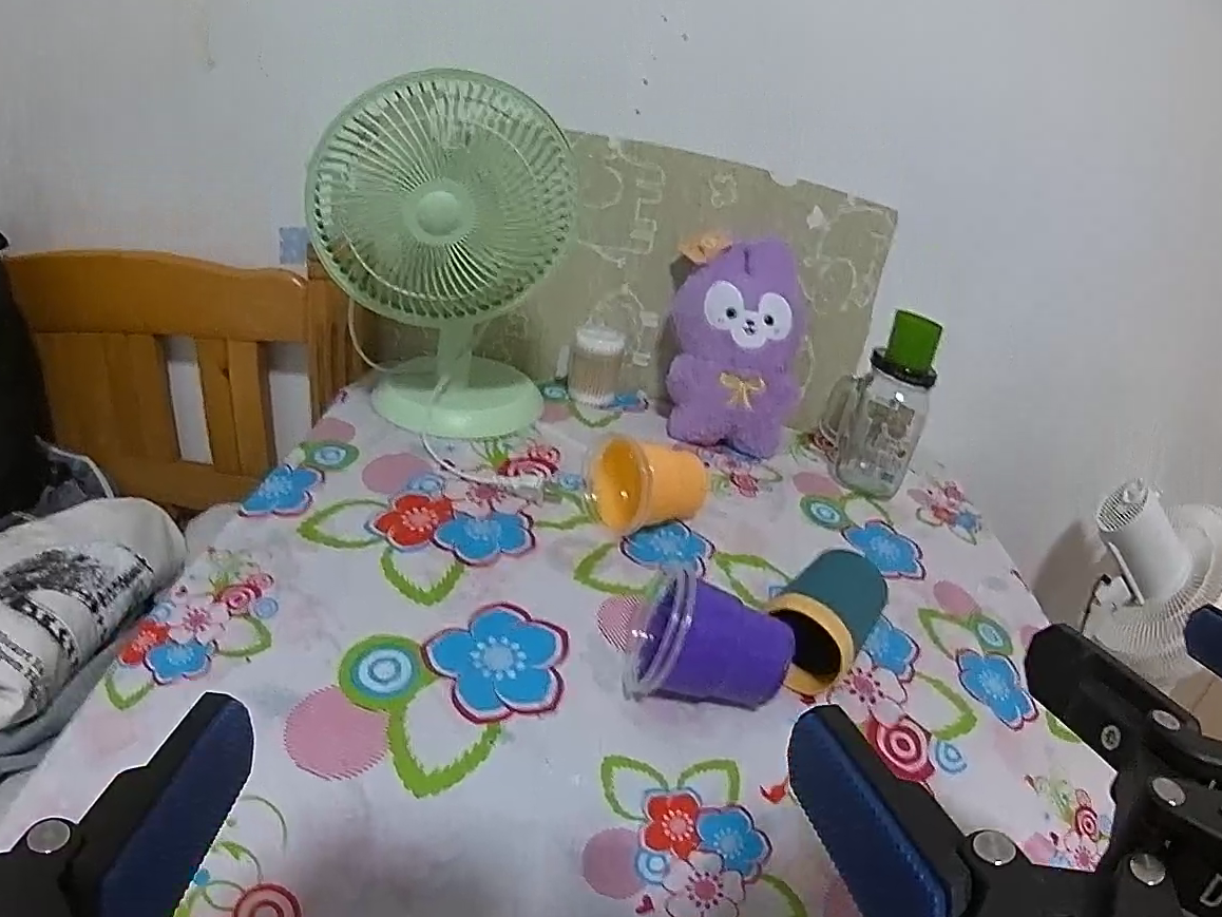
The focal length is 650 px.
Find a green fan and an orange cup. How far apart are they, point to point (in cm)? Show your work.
Green fan: at (442, 189), depth ≈ 43.5 cm
Orange cup: at (642, 484), depth ≈ 45.7 cm
Difference across the image ≈ 26.2 cm
Depth difference = 45.7 - 43.5 = 2.2 cm
Distance = √(difference across the image² + depth difference²) = √(26.2² + 2.2²) = 26.3 cm
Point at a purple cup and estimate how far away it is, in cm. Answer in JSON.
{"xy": [700, 646], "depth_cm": 32.1}
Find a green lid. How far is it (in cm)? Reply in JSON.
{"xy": [917, 337], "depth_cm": 51.1}
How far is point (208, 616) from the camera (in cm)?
37.2
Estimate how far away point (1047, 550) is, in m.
0.740
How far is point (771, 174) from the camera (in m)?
0.575
